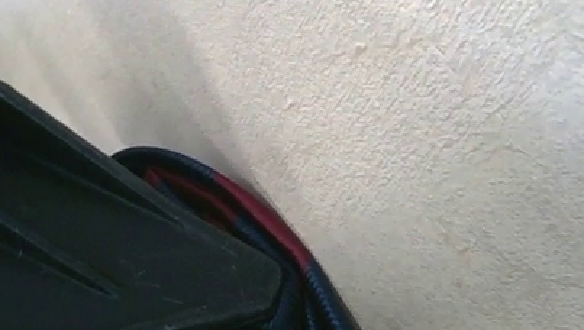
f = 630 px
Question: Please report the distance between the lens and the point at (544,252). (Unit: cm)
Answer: 9.8 centimeters

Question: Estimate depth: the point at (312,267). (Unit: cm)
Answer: 14.2 centimeters

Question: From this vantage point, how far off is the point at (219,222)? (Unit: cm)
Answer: 15.8 centimeters

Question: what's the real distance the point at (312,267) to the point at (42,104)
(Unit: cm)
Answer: 17.7 centimeters

